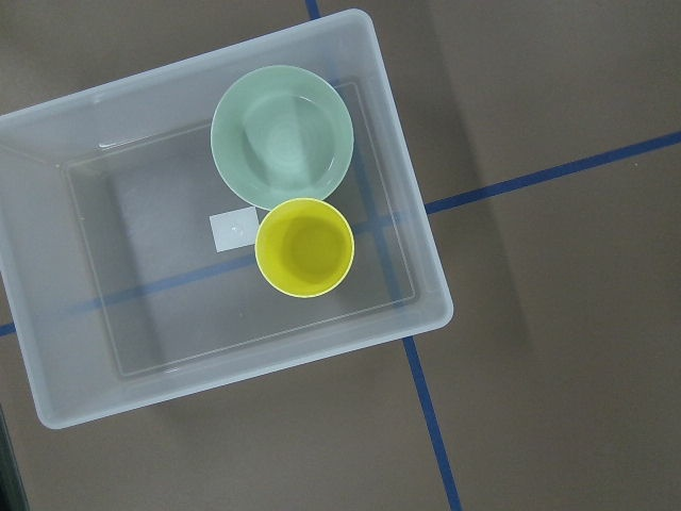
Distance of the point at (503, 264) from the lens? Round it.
I'd estimate 0.46 m.
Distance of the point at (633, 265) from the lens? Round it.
I'd estimate 0.45 m.
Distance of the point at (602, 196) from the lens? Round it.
I'd estimate 0.45 m.
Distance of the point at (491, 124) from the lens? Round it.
I'd estimate 0.46 m.
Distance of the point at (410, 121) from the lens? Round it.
I'd estimate 0.46 m.
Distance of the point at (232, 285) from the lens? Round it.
I'd estimate 0.47 m.
